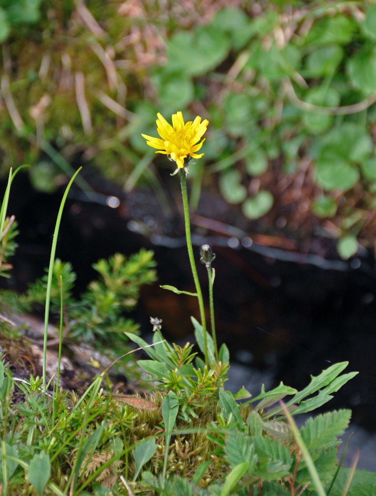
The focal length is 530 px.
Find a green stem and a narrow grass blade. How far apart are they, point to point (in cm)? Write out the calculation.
Green stem: pixel (192, 256), depth ≈ 25.4 cm
Narrow grass blade: pixel (50, 272), depth ≈ 26.0 cm
Difference in the image plane ≈ 7.1 cm
Depth difference = 26.0 - 25.4 = 0.6 cm
Straight-line distance = √(difference in the image plane² + depth difference²) = √(7.1² + 0.6²) = 7.1 cm
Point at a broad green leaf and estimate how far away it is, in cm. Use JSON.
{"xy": [168, 421], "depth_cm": 24.8}
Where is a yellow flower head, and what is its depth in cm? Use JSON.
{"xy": [178, 138], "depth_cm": 24.3}
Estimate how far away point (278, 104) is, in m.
0.484
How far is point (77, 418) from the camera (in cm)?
24.0
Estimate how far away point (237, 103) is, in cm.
48.6
